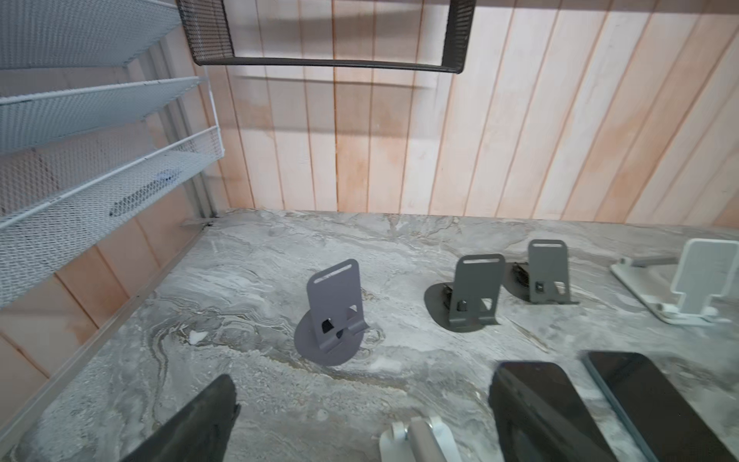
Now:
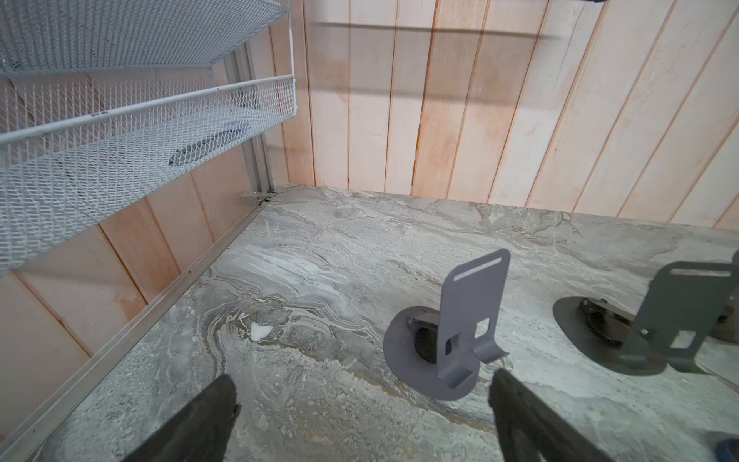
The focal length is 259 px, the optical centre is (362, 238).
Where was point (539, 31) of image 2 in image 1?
[414, 83]
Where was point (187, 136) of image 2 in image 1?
[123, 191]
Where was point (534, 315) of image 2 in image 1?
[409, 300]
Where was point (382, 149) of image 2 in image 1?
[308, 175]
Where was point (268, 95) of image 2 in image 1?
[196, 143]
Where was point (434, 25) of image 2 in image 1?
[335, 79]
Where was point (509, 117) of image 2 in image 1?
[403, 146]
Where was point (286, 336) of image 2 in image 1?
[219, 337]
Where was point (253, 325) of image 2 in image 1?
[192, 332]
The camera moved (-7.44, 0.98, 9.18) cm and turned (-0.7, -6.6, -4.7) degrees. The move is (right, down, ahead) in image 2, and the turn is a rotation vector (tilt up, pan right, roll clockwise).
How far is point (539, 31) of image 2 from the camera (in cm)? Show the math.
Match in image 1: (414, 83)
Lens distortion: small, but non-square pixels can throw off triangulation
Estimated depth ≈ 34.8 cm
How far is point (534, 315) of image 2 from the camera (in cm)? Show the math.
Match in image 1: (409, 300)
Lens distortion: small
Corrected for the turn = (409, 300) rotated by (0.7, 6.6, 4.7) degrees = (435, 303)
Parallax in x = 435 − 534 = -99 px
Pixels from centre = 435 − 362 = 73 px
Depth = (focal length × move right − pixels from centre × move ahead) ÷ parallax = (259 × (-7.44) − 73 × 9.18) ÷ (-99) = (-1926.96 − 670.14) ÷ (-99) = -2597.1 ÷ (-99) = 26.2 cm
